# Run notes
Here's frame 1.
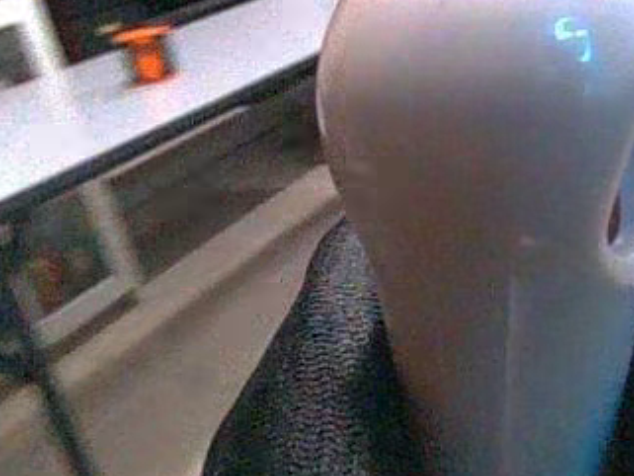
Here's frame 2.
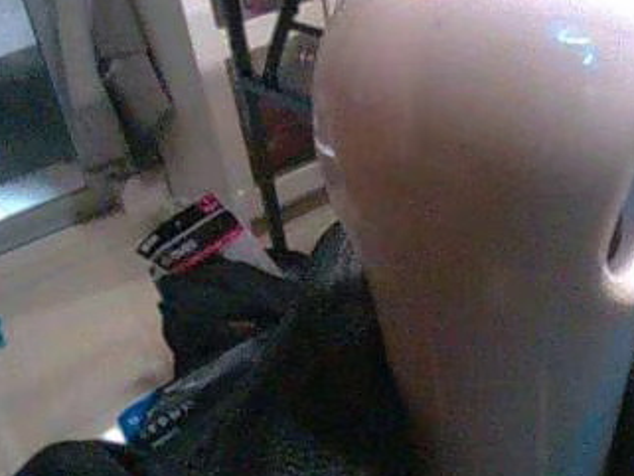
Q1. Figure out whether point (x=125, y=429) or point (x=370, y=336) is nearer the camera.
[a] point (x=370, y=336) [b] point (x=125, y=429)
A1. a

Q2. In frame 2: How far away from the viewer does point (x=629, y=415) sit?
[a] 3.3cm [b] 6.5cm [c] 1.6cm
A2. b

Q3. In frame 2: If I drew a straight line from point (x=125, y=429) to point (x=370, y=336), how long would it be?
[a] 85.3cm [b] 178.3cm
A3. a

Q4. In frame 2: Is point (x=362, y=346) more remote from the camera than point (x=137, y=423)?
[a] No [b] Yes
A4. a

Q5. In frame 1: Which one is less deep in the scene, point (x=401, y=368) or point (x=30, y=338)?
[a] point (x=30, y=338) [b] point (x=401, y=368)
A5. b

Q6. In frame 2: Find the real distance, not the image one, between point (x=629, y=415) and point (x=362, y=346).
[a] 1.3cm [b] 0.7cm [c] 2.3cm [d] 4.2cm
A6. c

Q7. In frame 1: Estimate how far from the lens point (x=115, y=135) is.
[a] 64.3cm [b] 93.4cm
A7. b

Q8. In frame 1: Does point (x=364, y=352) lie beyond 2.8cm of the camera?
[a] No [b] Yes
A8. b

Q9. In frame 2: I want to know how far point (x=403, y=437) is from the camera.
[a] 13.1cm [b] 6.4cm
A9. b

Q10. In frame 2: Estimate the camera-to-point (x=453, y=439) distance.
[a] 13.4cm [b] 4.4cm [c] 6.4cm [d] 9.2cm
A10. c

